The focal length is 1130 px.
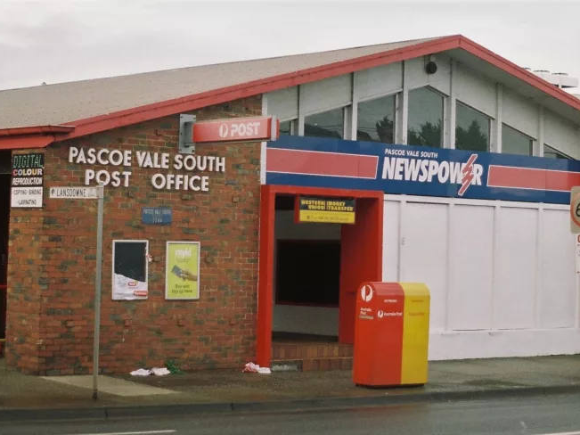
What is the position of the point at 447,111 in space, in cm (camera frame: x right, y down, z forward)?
(303, -203, 2174)

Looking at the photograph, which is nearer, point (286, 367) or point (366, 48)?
point (286, 367)

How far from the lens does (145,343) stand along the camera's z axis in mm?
17250

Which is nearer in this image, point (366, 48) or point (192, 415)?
point (192, 415)

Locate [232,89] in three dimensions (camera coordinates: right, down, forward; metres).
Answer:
(-0.90, -2.02, 17.84)

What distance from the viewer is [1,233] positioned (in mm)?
20025

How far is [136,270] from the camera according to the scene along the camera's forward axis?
56.5 ft

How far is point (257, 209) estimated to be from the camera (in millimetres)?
18622

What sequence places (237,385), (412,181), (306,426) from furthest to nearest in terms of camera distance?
(412,181) > (237,385) > (306,426)

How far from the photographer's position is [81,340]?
1654 centimetres

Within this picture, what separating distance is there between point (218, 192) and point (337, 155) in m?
2.59

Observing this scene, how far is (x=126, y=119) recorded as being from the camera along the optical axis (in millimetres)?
16561

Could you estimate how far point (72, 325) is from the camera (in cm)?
1645

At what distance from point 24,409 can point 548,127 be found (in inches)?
558

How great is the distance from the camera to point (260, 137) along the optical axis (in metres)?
16.2

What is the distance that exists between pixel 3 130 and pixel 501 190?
34.2 ft

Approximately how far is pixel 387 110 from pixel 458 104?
195 centimetres

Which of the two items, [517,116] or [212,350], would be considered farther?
[517,116]

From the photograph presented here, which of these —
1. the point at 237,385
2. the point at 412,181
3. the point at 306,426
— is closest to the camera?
the point at 306,426

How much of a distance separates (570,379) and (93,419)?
9.24 meters

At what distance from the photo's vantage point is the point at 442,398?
16501 millimetres

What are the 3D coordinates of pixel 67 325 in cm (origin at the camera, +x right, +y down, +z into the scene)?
(-323, 157, 1638)

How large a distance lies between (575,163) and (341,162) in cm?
667
